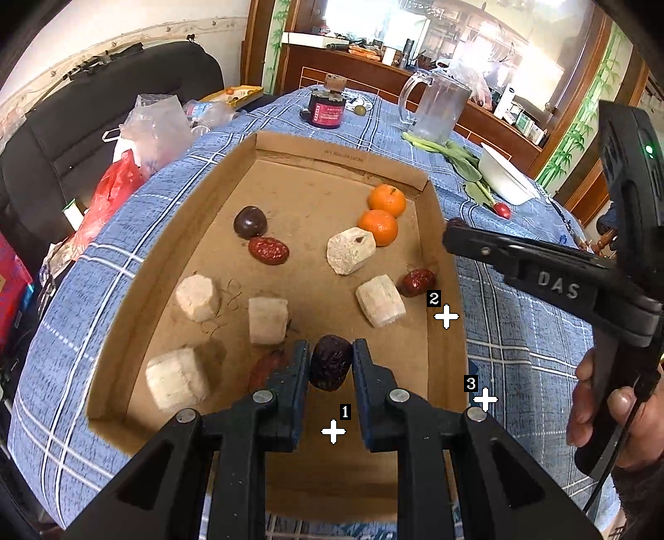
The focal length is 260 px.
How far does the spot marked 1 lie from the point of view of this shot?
Approx. 13.1 cm.
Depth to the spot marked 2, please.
Approx. 17.1 cm.
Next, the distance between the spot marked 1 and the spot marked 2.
Approx. 11.1 cm.
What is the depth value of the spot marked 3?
Approx. 16.2 cm.
